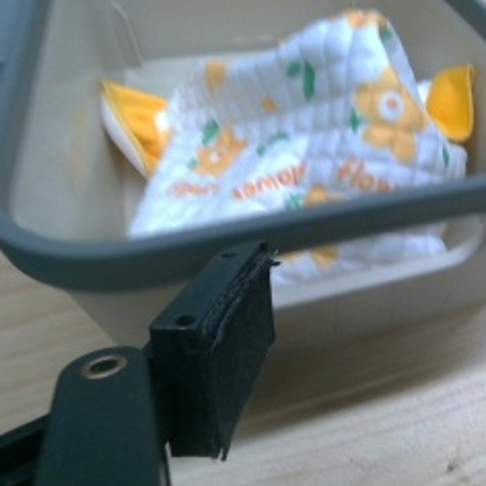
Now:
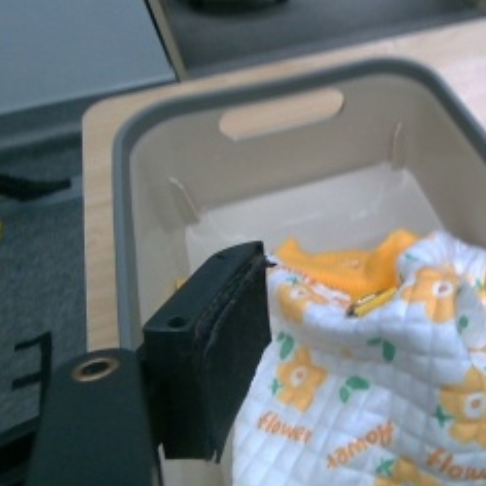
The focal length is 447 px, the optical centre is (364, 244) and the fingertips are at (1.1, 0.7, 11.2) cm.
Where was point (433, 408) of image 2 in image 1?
[348, 119]
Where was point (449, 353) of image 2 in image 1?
[368, 51]
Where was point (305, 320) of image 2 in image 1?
[228, 75]
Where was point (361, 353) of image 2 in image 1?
[283, 96]
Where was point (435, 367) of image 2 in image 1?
[352, 69]
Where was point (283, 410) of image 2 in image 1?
[196, 179]
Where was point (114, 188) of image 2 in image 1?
out of view
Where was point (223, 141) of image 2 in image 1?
out of view
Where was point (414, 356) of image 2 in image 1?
[333, 68]
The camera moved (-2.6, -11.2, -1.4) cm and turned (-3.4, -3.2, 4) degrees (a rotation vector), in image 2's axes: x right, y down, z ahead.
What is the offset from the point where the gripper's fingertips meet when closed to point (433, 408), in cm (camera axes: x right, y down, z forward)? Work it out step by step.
Same point in image 1: (348, 119)
Lens distortion: small
With the camera's turn undone = (348, 119) rotated by (3.4, 3.2, -4) degrees = (363, 91)
Parallax in y = 91 − 408 = -317 px
Pixels from centre = 91 − 244 = -153 px
Depth = (focal length × move down − pixels from centre × move ahead) ÷ parallax = (447 × (-11.2) − (-153) × (-1.4)) ÷ (-317) = (-5006.4 − 214.2) ÷ (-317) = -5220.6 ÷ (-317) = 16.5 cm
Right of the camera = (x − centre x) × depth ÷ focal length = (433 − 364) × 16.5 ÷ 447 = 2.5 cm
Down from the camera = (y − centre y) × depth ÷ focal length = (408 − 244) × 16.5 ÷ 447 = 6.1 cm
Offset = (right, down, depth) − fingertips = (2.5, 6.1, 16.5) − (1.1, 0.7, 11.2) = (1.4, 5.4, 5.3) cm
If I closed now, would that point be between the fingertips? no
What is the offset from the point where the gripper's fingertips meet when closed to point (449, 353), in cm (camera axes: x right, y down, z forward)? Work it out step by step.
Same point in image 1: (368, 51)
Lens distortion: small
With the camera's turn undone = (368, 51) rotated by (3.4, 3.2, -4) degrees = (379, 18)
Parallax in y = 18 − 353 = -335 px
Pixels from centre = 18 − 244 = -226 px
Depth = (focal length × move down − pixels from centre × move ahead) ÷ parallax = (447 × (-11.2) − (-226) × (-1.4)) ÷ (-335) = (-5006.4 − 316.4) ÷ (-335) = -5322.8 ÷ (-335) = 15.9 cm
Right of the camera = (x − centre x) × depth ÷ focal length = (449 − 364) × 15.9 ÷ 447 = 3.0 cm
Down from the camera = (y − centre y) × depth ÷ focal length = (353 − 244) × 15.9 ÷ 447 = 3.9 cm
Offset = (right, down, depth) − fingertips = (3.0, 3.9, 15.9) − (1.1, 0.7, 11.2) = (1.9, 3.2, 4.7) cm
If I closed now, would that point be between the fingertips? no
